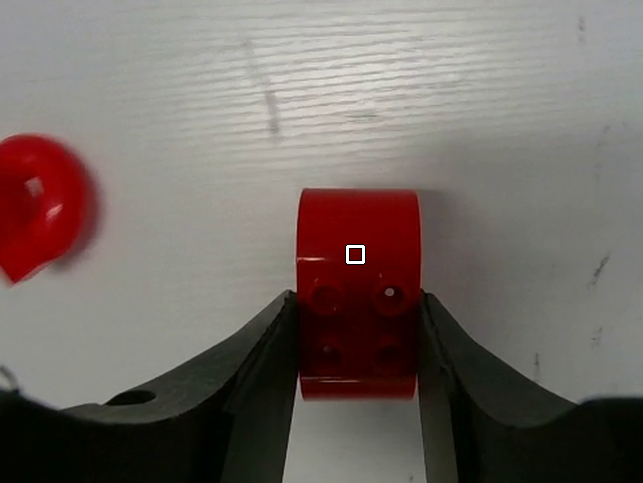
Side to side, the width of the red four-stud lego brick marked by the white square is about 3.1 centimeters.
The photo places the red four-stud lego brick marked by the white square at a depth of 13.1 centimeters.
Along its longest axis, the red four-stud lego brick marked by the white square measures 5.6 centimeters.
